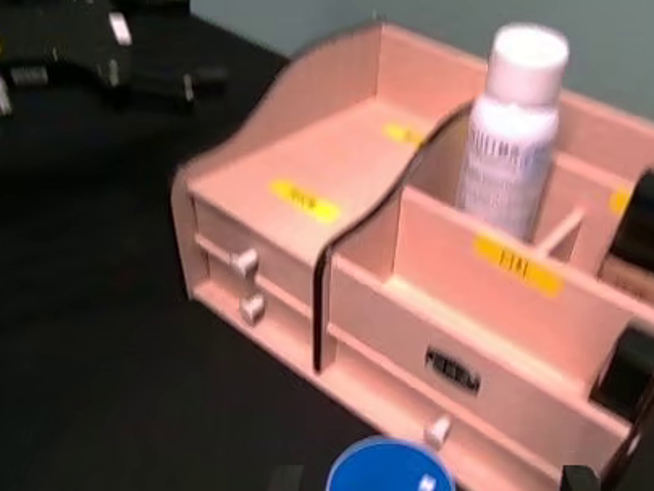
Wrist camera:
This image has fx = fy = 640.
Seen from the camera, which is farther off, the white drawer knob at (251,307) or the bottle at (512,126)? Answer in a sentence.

Between the white drawer knob at (251,307) and the bottle at (512,126), the more distant from the lens is the white drawer knob.

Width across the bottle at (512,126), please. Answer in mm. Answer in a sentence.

From the image, the width of the bottle at (512,126) is estimated at 40 millimeters.

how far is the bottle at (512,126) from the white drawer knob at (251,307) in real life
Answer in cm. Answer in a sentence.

Taking depth into account, the white drawer knob at (251,307) and the bottle at (512,126) are 18.4 centimeters apart.

